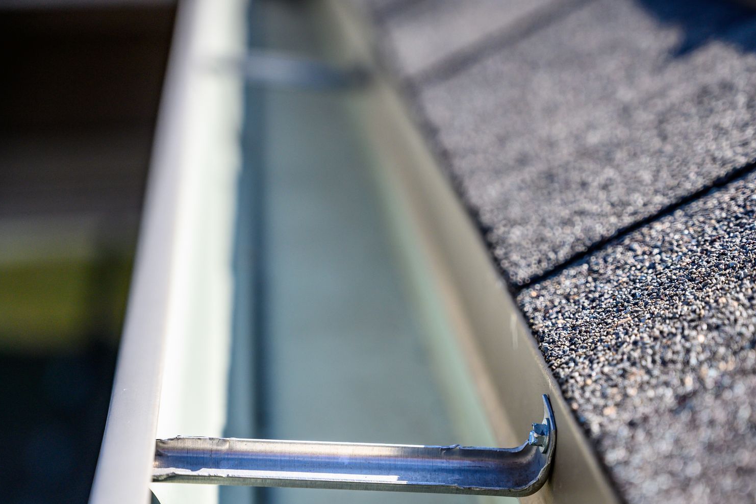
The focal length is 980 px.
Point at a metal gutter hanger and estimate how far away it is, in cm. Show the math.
Pixel: (361, 464)
Edge pixels: (153, 464), (549, 464)
Span in pixels = 549 - 153 = 396 px
Physical span ~ 11.8 cm
Depth = focal length * physical span / span in pixels = 980 * 11.8 / 396 = 29.2 cm
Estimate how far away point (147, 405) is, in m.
0.299
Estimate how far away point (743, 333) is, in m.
0.266
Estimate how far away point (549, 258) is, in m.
0.335
